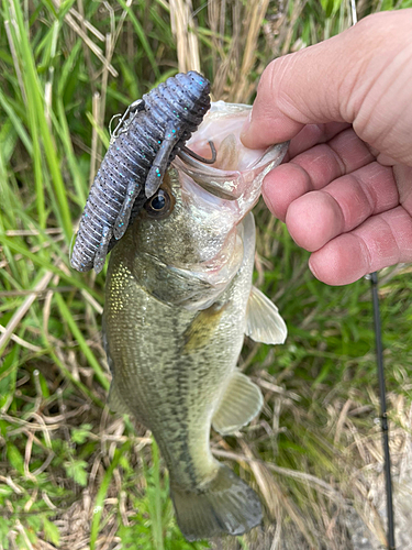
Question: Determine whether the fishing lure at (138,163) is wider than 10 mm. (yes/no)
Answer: yes

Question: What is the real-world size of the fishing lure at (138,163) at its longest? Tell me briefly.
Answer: around 95 mm

